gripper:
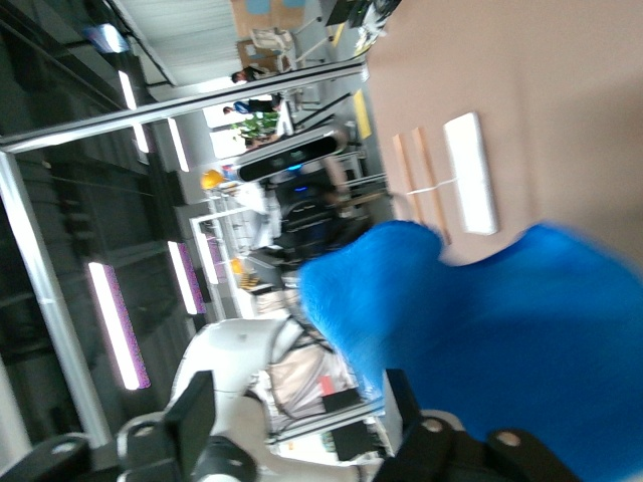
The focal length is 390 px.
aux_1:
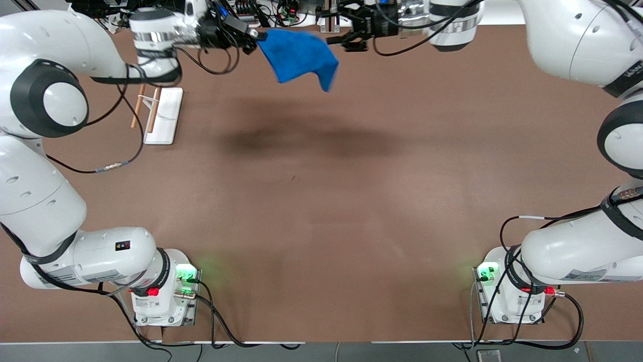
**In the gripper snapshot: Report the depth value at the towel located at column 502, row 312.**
Approximately 9.1 inches

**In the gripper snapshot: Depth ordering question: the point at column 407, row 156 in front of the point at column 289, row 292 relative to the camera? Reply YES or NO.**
NO

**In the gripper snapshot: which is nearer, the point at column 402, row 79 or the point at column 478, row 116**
The point at column 478, row 116

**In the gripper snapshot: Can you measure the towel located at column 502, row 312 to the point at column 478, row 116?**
Approximately 23.5 inches

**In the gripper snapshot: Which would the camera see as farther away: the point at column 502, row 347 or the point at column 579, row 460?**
The point at column 502, row 347

